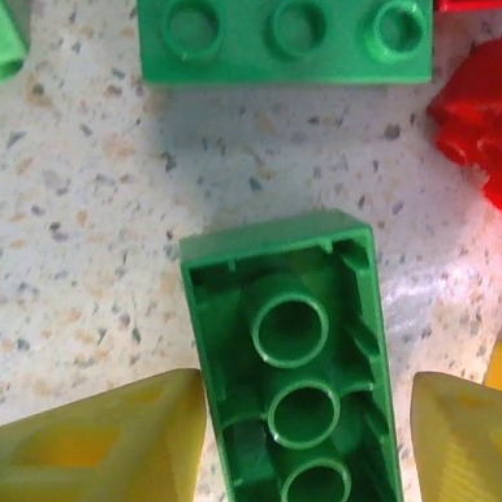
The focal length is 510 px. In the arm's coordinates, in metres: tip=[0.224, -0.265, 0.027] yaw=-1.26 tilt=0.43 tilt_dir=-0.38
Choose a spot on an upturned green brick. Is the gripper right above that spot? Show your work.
Upturned green brick: pixel (294, 355)
Where the gripper would land: (307, 398)
Gap right in the image ~ -0.005 m
Gap up in the image ~ 0.012 m
Image right, in the arm's axes = (cos(yaw), sin(yaw)) = (cos(-1.26), sin(-1.26)) = (0.306, -0.952)
Image up, in the arm's axes = (-sin(yaw), cos(yaw)) = (0.952, 0.306)
Move = gap right * image right + gap up * image up = -0.005 * (0.306, -0.952) + 0.012 * (0.952, 0.306) = (0.010, 0.008) m
Target = tip + move = (0.224, -0.265) + (0.010, 0.008) = (0.234, -0.257) m
Distance to move = sqrt(0.010**2 + 0.008**2) = 0.013 m
Lined up (within 0.02 m)? 0.013 < 0.02, so yes
